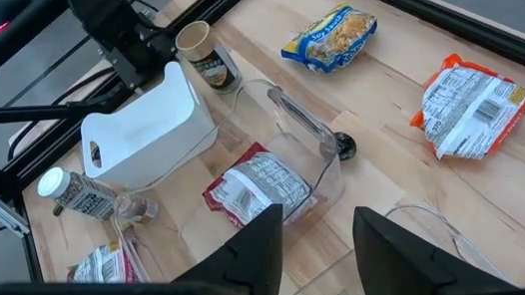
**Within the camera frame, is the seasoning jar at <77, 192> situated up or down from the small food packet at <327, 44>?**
down

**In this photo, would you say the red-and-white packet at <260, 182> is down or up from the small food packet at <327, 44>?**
down

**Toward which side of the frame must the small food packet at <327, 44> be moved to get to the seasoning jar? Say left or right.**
left

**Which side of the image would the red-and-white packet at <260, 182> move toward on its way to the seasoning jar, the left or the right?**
left

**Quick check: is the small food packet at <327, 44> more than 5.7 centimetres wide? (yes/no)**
yes

